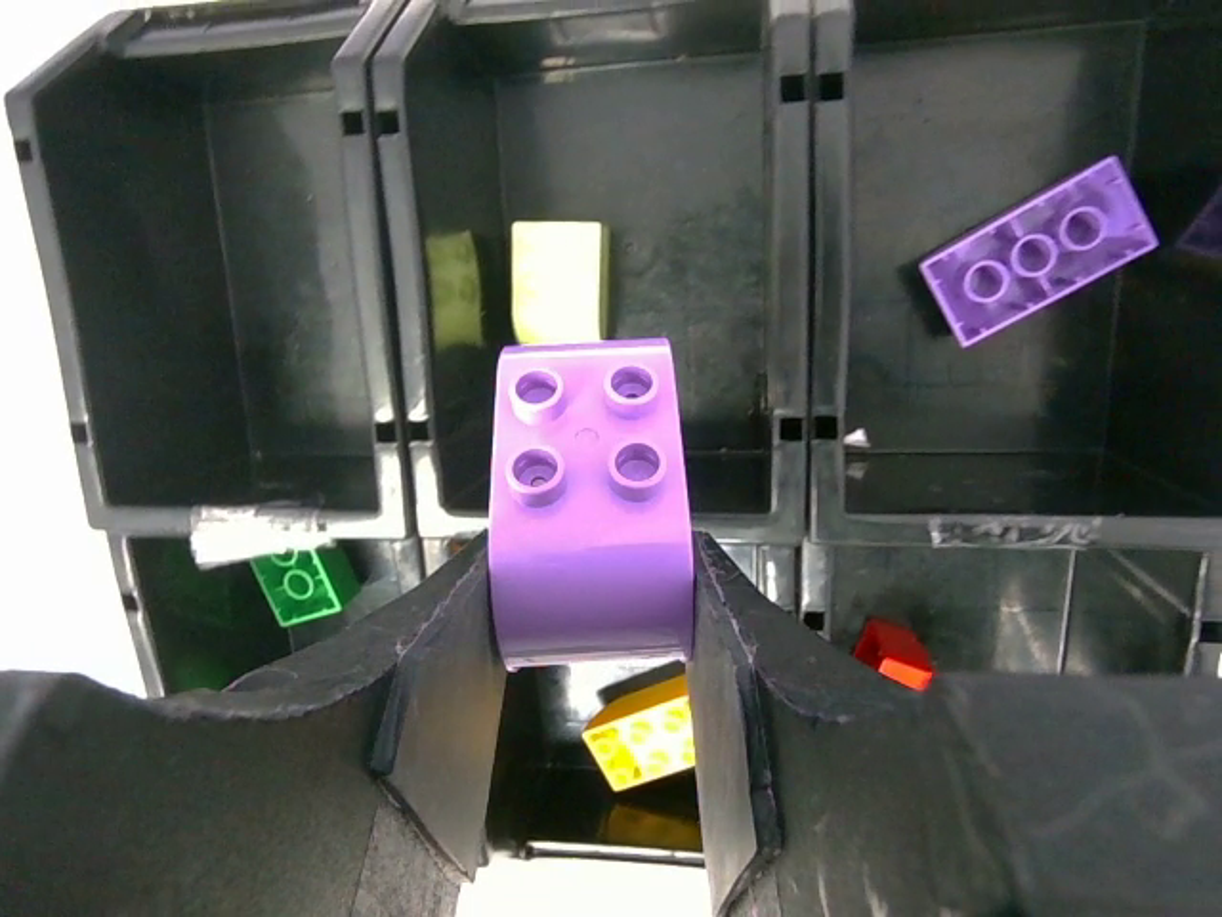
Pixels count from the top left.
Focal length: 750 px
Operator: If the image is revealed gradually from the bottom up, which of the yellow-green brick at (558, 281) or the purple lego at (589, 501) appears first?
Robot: The purple lego
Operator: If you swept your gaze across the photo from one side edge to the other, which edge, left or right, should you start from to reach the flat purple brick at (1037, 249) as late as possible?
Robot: Left
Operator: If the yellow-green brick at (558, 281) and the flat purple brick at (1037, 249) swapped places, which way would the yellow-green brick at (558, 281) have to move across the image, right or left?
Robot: Right
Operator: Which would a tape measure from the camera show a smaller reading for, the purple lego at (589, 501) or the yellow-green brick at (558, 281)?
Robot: The purple lego
